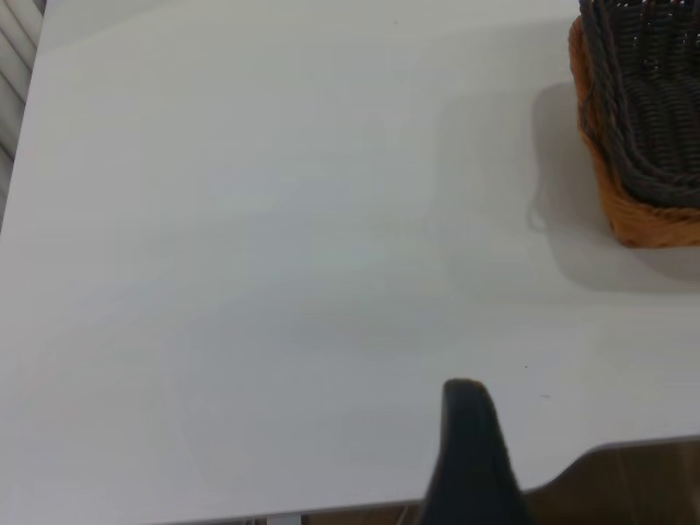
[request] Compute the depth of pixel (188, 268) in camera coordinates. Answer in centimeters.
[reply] 53.5 cm
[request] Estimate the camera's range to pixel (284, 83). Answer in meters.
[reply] 0.618 m
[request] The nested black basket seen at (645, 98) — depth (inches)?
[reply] 20.9 in
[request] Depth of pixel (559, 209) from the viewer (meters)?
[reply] 0.538 m
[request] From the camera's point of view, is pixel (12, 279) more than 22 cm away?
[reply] yep
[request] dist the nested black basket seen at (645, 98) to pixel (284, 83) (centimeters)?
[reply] 30.8 cm
